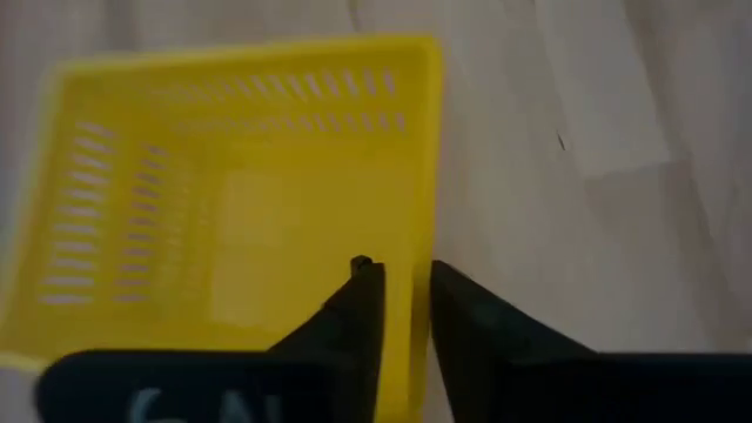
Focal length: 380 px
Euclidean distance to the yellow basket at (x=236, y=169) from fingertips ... 0.103 meters.
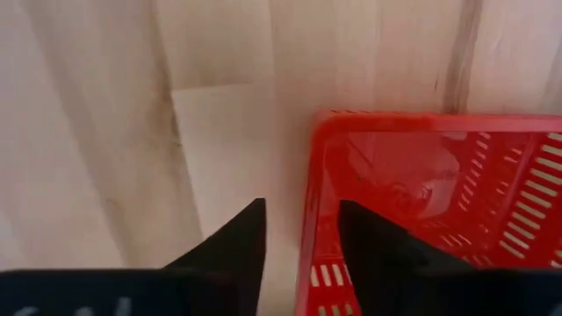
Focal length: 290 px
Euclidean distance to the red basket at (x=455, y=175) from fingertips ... 0.089 meters.
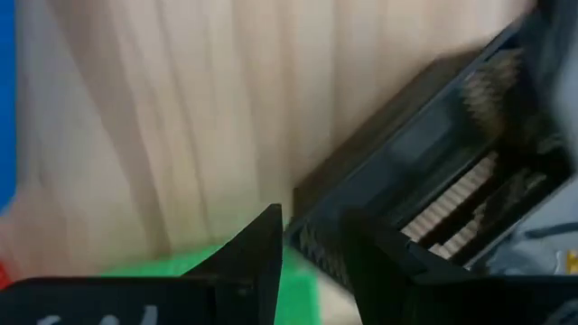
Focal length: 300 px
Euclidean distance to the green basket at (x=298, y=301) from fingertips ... 0.115 meters.
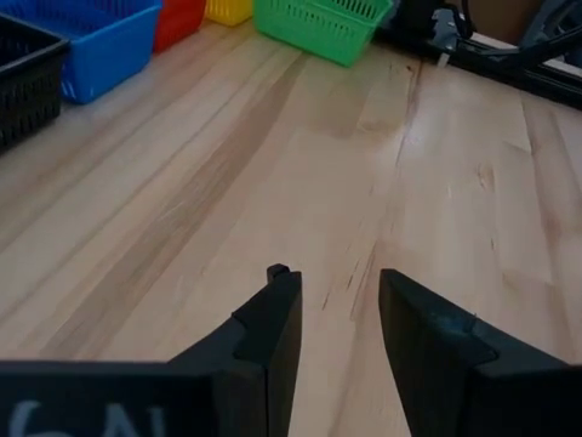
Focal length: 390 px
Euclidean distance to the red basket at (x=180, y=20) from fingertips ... 0.412 meters.
